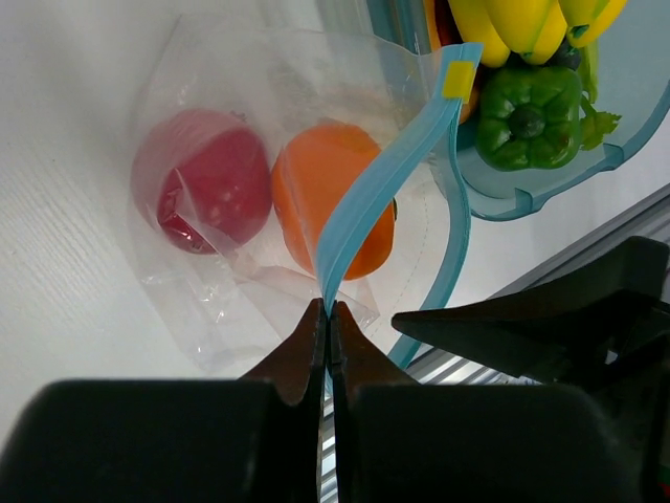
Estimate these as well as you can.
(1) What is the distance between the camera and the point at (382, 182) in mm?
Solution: 123
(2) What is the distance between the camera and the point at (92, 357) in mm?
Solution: 278
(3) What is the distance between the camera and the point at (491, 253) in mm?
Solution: 413
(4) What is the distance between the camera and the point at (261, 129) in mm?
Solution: 267
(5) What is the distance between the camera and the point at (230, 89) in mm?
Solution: 262
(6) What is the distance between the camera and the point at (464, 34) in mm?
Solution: 272
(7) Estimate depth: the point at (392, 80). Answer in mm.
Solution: 273
